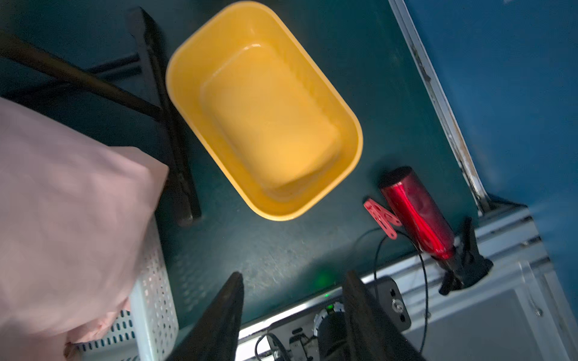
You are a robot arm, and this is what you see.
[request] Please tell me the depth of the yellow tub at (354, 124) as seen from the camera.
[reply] About 25.4 centimetres
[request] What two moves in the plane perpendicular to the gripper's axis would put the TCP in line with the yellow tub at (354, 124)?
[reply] Right by 8.0 centimetres, up by 2.3 centimetres
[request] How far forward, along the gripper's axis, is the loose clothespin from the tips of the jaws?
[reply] About 18.1 centimetres
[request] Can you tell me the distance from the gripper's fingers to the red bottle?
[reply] About 24.0 centimetres
